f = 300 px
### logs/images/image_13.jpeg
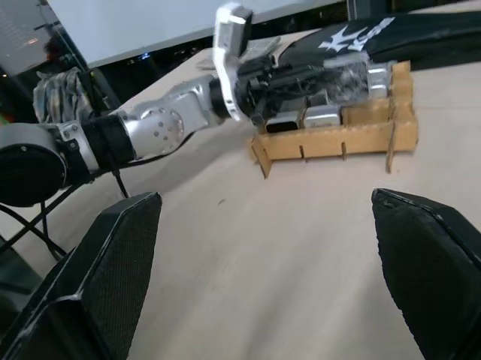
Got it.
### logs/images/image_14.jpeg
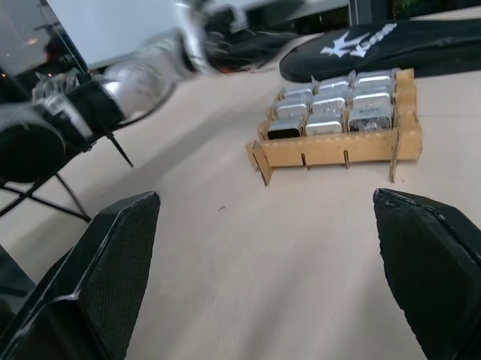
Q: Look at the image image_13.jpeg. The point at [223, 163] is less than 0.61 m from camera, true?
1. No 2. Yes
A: 2. Yes
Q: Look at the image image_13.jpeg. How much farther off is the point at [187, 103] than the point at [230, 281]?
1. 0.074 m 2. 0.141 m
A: 1. 0.074 m
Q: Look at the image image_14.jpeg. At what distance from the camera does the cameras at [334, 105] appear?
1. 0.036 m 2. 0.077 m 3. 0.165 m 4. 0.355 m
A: 4. 0.355 m
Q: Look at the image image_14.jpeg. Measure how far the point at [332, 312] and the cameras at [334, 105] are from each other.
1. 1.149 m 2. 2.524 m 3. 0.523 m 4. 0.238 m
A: 4. 0.238 m
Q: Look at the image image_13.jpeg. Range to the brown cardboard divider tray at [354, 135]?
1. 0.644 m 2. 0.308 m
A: 2. 0.308 m
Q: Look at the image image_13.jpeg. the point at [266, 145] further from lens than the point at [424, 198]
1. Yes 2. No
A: 1. Yes
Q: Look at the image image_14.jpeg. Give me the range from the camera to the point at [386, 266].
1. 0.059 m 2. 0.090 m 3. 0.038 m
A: 2. 0.090 m
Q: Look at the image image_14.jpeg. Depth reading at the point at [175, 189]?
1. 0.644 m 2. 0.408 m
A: 2. 0.408 m
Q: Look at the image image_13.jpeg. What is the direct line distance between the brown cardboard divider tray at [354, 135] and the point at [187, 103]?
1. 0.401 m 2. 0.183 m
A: 2. 0.183 m
